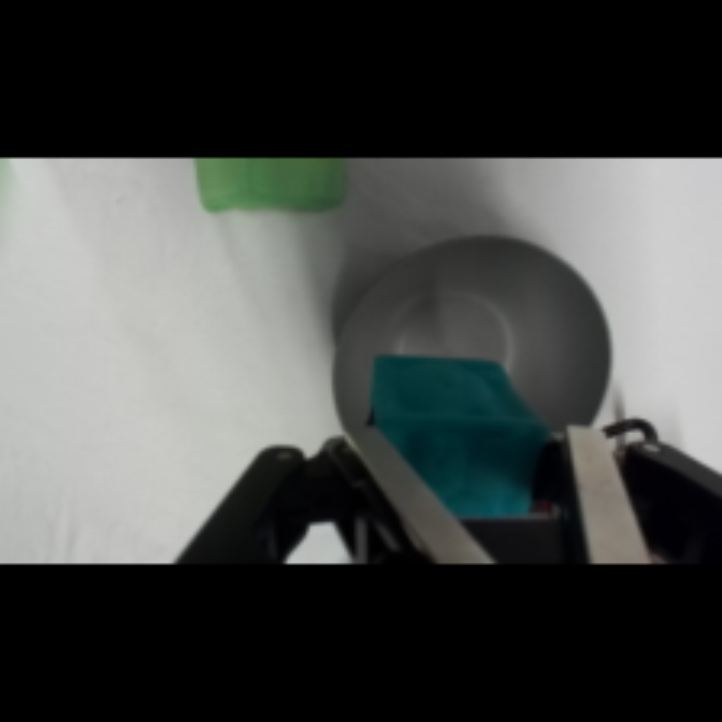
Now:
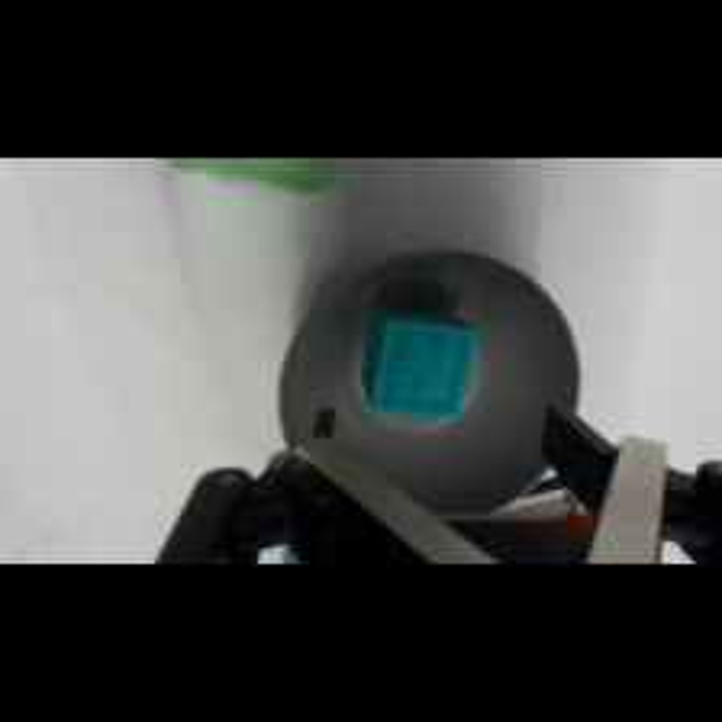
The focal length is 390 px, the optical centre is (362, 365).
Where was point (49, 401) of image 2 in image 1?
[137, 431]
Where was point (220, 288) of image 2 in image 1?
[266, 308]
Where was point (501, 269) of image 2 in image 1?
[517, 245]
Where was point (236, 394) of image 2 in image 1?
[294, 401]
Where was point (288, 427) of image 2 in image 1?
[343, 416]
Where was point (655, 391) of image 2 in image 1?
[693, 334]
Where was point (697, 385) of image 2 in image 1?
out of view
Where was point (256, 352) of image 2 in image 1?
[305, 360]
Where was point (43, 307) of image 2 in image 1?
[121, 351]
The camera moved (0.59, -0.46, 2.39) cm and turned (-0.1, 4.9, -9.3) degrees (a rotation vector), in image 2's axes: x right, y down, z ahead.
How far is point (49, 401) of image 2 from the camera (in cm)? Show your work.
Match in image 1: (137, 431)
Lens distortion: small
Corrected for the turn = (137, 431) rotated by (0.1, -4.9, 9.3) degrees = (82, 392)
Shift in x = 82 − 49 = 33 px
Pixels from centre = 82 − 362 = -280 px
Depth = (focal length × move right − pixels from centre × move ahead) ÷ shift = (390 × 0.59 − (-280) × 2.39) ÷ 33 = (230.1 − (-669.2)) ÷ 33 = 899.3 ÷ 33 = 27.3 cm
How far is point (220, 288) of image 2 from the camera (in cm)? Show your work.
Match in image 1: (266, 308)
Lens distortion: small
Corrected for the turn = (266, 308) rotated by (0.1, -4.9, 9.3) degrees = (241, 288)
Shift in x = 241 − 220 = 21 px
Pixels from centre = 241 − 362 = -121 px
Depth = (focal length × move right − pixels from centre × move ahead) ÷ shift = (390 × 0.59 − (-121) × 2.39) ÷ 21 = (230.1 − (-289.19)) ÷ 21 = 519.29 ÷ 21 = 24.7 cm
